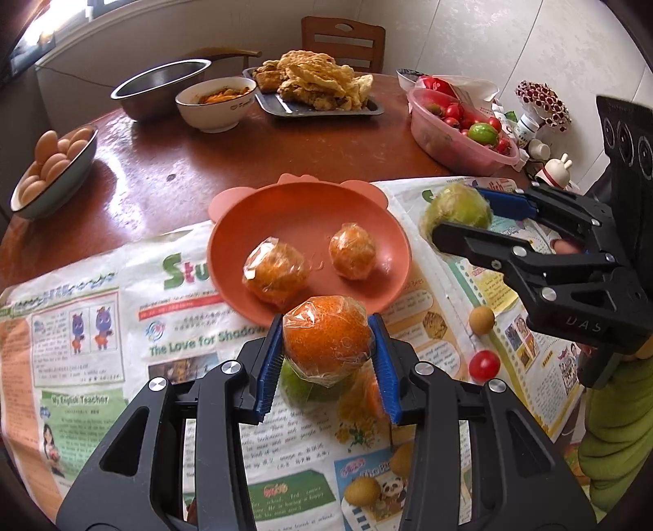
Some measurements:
the wrapped orange at 328,340 camera distance: 91 millimetres
the orange plate at 302,213 depth (from camera): 223 millimetres
measured depth of the surface at 295,360: 96 millimetres
straight-line distance the cherry tomato at 485,364 to the wrapped orange at 328,340: 149 millimetres
estimated depth of the cherry tomato at 485,364: 157 millimetres
the surface at 448,315 distance from lens: 200 millimetres
nearer the camera, the surface at 243,111 or the surface at 513,173: the surface at 243,111
distance camera to the surface at 457,345: 186 millimetres
